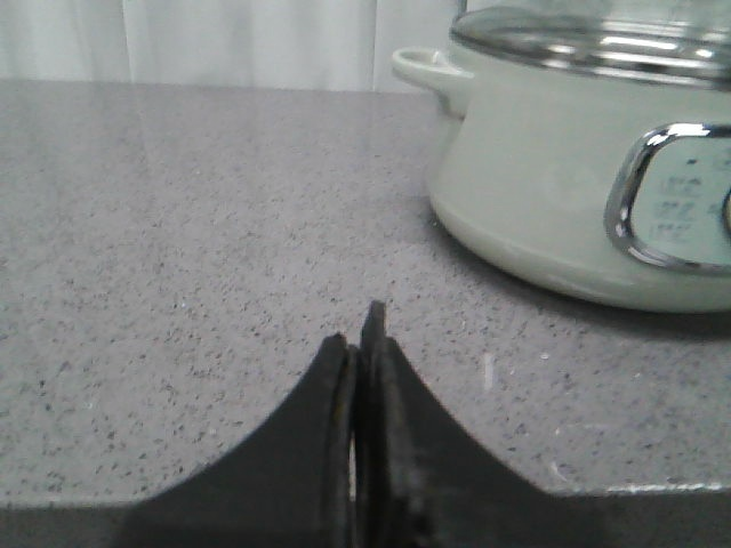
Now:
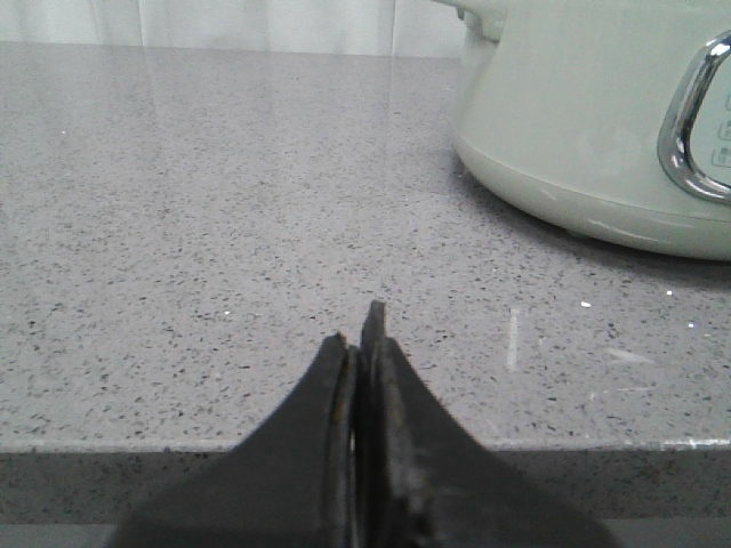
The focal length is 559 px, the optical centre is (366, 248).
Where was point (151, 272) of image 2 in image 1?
[149, 329]
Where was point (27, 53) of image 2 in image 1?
[19, 91]
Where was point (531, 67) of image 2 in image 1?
[495, 140]
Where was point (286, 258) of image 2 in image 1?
[273, 313]
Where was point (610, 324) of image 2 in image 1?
[566, 375]
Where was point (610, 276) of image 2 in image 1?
[568, 328]
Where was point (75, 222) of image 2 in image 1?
[77, 277]
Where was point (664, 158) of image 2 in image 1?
[610, 229]
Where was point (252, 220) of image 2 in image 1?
[242, 273]
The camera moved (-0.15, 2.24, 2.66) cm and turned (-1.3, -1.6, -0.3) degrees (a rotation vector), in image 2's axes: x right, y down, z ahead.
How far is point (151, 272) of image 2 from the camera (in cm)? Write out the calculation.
Same point in image 1: (149, 329)
Lens distortion: small
Without the rotation = (149, 329) rotated by (1.3, 1.6, 0.3) degrees = (167, 314)
Disparity in y = 314 - 272 = 42 px
Pixels from centre = 314 - 248 = 66 px
Depth = (focal length * move down - pixels from centre * move ahead) / disparity = (559 * 2.24 - 66 * 2.66) / 42 = (1252.16 - 175.56) / 42 = 1076.6 / 42 = 25.6 cm
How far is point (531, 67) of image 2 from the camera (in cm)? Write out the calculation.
Same point in image 1: (495, 140)
Lens distortion: small
Without the rotation = (495, 140) rotated by (1.3, 1.6, 0.3) degrees = (513, 127)
Disparity in y = 127 - 67 = 60 px
Pixels from centre = 127 - 248 = -121 px
Depth = (focal length * move down - pixels from centre * move ahead) / disparity = (559 * 2.24 - (-121) * 2.66) / 60 = (1252.16 - (-321.86)) / 60 = 1574.02 / 60 = 26.2 cm
